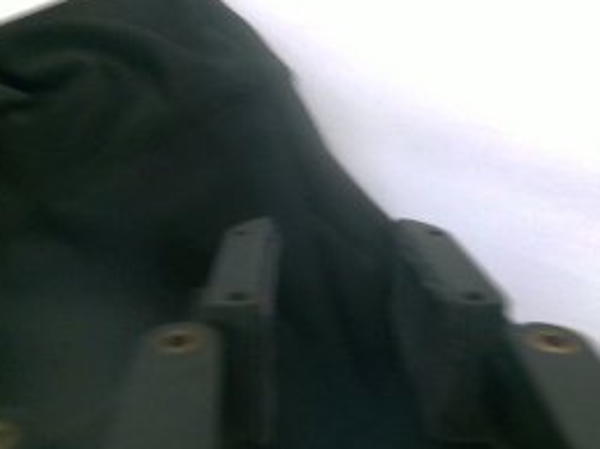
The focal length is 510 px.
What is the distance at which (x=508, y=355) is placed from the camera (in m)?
0.07

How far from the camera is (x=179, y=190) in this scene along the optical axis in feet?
0.53

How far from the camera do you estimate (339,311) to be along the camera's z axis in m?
0.13

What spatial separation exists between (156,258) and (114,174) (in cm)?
3.7

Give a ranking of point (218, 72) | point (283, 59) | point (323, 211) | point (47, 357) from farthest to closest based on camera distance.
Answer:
1. point (283, 59)
2. point (218, 72)
3. point (323, 211)
4. point (47, 357)

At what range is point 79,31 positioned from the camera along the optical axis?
0.651ft

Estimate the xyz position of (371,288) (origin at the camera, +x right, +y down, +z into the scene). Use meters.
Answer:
(0.019, 0.017, 0.134)

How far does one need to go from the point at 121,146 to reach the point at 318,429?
11.6cm

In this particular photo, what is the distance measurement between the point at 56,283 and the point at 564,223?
0.16 metres

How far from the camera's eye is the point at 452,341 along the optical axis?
2.87 inches

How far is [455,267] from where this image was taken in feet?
0.27

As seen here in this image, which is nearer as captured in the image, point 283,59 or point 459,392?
point 459,392

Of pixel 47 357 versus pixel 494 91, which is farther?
pixel 494 91

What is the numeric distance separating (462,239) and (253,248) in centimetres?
10.0

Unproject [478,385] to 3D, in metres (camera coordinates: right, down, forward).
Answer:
(0.026, 0.024, 0.074)

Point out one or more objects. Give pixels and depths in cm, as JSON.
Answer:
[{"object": "black cloth", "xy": [31, 218], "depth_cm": 16.3}]

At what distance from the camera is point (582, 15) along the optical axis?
0.22 meters

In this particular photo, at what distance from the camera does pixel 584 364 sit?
2.53 inches
